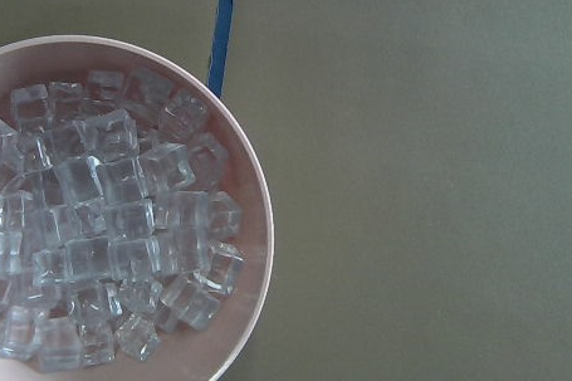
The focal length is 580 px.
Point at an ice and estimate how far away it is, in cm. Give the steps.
Position in the image: (136, 337)
Opposite edges: (123, 322), (153, 351)
Size in pixels = √((153 − 123)² + (351 − 322)²) = 42 px
Actual size ≈ 2.5 cm
Distance from the camera = focal length × actual size ÷ size in pixels = 580 × 2.5 ÷ 42 = 34.5 cm
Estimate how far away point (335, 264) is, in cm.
38.7
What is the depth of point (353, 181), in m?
0.385
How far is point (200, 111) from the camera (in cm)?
31.3
